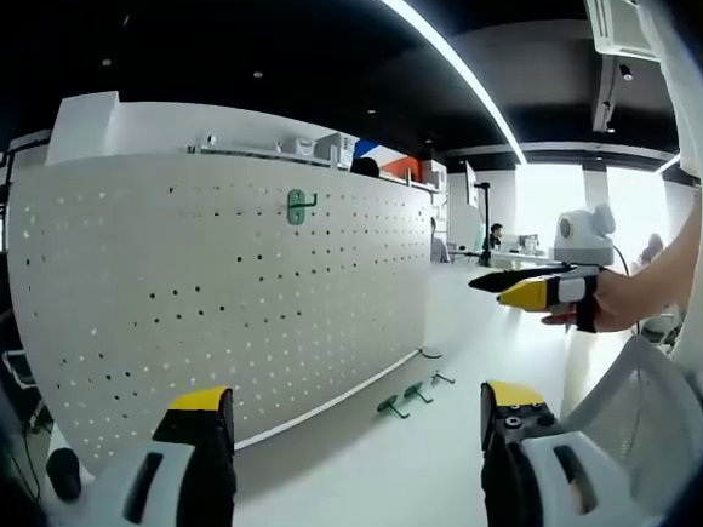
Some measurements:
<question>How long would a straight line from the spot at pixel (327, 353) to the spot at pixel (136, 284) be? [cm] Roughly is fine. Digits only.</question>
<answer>28</answer>
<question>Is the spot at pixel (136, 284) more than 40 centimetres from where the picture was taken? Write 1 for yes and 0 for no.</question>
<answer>0</answer>
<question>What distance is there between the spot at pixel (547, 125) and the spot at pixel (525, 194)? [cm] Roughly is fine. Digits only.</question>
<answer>169</answer>
